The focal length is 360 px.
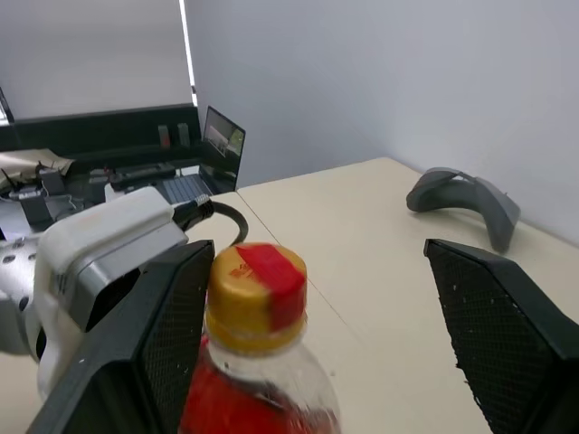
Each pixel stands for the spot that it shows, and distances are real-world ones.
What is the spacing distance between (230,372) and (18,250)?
16.3 cm

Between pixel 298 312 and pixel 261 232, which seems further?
pixel 261 232

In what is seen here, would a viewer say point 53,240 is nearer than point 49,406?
No

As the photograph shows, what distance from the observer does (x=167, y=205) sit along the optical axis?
0.142 meters

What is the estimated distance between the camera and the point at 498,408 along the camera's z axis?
71 millimetres

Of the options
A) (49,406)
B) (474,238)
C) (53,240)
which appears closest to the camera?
(49,406)

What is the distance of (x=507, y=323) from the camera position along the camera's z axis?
0.068 m

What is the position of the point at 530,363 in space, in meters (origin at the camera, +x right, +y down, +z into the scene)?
(0.043, 0.026, 0.063)

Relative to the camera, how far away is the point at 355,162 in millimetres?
929

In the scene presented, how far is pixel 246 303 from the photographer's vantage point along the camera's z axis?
8.9 cm

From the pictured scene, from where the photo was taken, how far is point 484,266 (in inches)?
2.98

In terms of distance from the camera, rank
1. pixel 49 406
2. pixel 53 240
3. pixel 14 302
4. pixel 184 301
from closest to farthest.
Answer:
pixel 49 406 → pixel 184 301 → pixel 53 240 → pixel 14 302

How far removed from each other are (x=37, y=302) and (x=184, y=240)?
5.8cm

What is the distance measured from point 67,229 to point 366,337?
0.340 metres

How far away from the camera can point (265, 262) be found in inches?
3.90

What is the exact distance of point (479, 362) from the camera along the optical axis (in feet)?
0.256

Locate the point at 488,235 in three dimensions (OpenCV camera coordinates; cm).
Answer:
(32.1, 2.9, 56.3)

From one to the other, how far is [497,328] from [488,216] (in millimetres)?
519

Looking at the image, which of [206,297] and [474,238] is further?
[474,238]

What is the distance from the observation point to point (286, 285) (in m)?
0.092

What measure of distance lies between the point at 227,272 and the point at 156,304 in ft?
0.100

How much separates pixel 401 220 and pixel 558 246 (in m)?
0.228

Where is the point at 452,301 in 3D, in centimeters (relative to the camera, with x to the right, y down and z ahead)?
(4.2, 2.1, 8.9)
